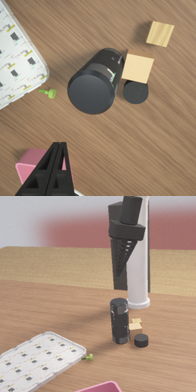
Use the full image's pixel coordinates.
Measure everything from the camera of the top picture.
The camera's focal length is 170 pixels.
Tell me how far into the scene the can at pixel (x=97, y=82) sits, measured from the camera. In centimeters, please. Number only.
17.5
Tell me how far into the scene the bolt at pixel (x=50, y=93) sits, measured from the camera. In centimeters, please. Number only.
33.2
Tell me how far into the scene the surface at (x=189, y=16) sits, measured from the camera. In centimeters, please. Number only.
24.9
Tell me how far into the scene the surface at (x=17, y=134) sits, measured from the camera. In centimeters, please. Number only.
42.9
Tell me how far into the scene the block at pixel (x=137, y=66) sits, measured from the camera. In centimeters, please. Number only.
25.5
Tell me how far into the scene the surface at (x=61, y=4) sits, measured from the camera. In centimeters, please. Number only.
27.6
